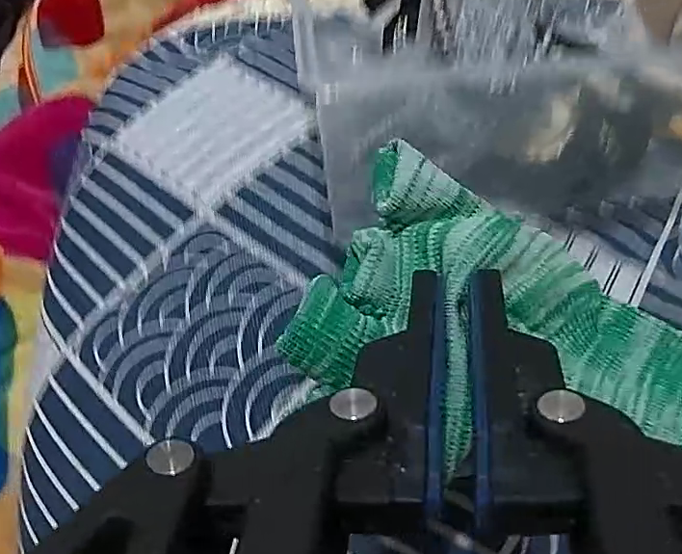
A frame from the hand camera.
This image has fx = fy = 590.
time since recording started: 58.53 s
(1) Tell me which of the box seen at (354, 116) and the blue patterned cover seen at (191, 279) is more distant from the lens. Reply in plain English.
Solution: The blue patterned cover lies farther out.
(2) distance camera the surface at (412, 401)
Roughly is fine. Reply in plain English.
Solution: About 82 mm from the camera.
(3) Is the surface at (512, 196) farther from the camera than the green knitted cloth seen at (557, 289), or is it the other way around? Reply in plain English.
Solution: That's the surface at (512, 196).
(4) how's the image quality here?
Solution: a bit blurry and grainy
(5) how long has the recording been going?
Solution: 58.53 s
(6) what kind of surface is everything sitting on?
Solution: it's a navy and white fabric cover with stripes and wave-like arcs.
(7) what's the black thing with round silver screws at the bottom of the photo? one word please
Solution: gripper
